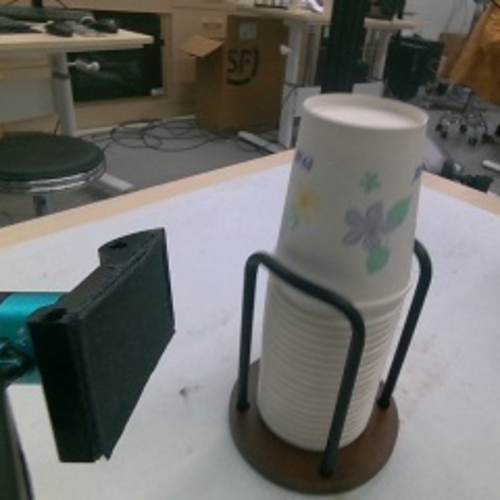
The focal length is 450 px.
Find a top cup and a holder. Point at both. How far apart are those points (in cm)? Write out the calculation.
Top cup: pixel (346, 238), depth: about 19.0 cm
Holder: pixel (282, 463), depth: about 25.1 cm
Gap across the image: about 12.7 cm
Depth gap = 25.1 - 19.0 = 6.1 cm
Total distance = sqrt(gap across the image^2 + depth gap^2) = sqrt(12.7^2 + 6.1^2) = 14.1 cm
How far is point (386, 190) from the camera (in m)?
0.182
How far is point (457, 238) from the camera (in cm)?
53.9
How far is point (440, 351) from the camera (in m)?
0.364
